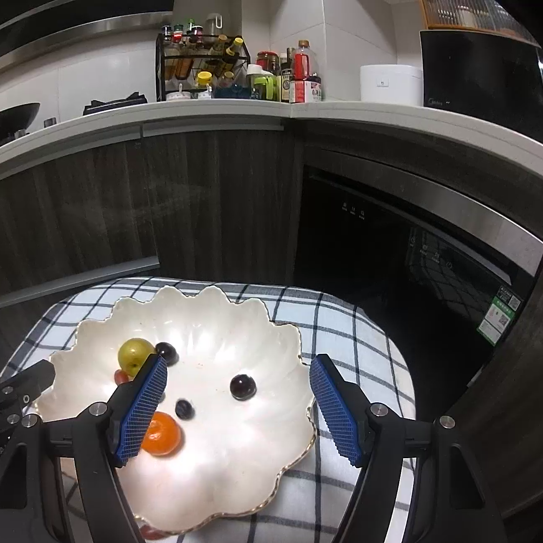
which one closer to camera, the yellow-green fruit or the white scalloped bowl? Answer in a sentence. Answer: The yellow-green fruit and the white scalloped bowl differ in depth, and the closer of them is the white scalloped bowl.
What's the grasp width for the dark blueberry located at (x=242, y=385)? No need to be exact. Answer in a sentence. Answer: To fit around the dark blueberry located at (x=242, y=385), the fingers should spread 3cm.
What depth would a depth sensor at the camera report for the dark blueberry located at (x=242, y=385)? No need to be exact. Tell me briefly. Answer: The dark blueberry located at (x=242, y=385) sits 26cm from the camera.
